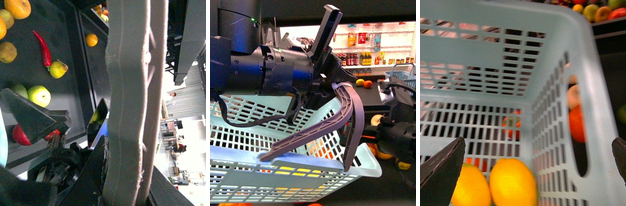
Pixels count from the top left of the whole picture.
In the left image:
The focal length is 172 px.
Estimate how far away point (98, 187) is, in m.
0.06
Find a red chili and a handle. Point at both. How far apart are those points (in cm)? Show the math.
Red chili: at (42, 45), depth: about 69.8 cm
Handle: at (131, 98), depth: about 5.2 cm
Offset in the image plane: about 34.1 cm
Depth offset = 69.8 - 5.2 = 64.6 cm
Distance = sqrt(offset in the image plane^2 + depth offset^2) = sqrt(34.1^2 + 64.6^2) = 73.0 cm
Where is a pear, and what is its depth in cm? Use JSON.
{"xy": [59, 69], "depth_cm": 71.5}
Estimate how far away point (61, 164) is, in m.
0.18
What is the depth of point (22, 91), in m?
0.52
